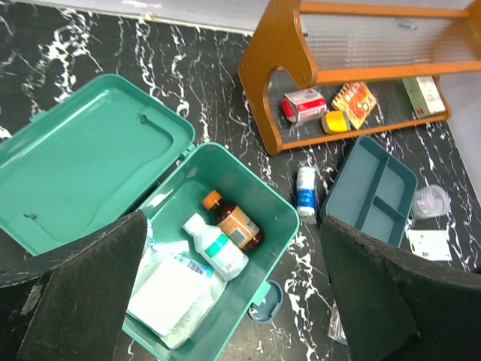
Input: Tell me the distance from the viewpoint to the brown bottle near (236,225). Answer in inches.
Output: 16.3
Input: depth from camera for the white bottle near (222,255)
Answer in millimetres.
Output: 395
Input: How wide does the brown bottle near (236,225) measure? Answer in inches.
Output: 1.6
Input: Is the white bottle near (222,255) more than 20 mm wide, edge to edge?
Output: yep
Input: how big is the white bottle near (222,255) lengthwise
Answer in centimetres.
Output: 9.9
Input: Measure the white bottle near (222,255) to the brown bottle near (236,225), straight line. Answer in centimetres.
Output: 4.6
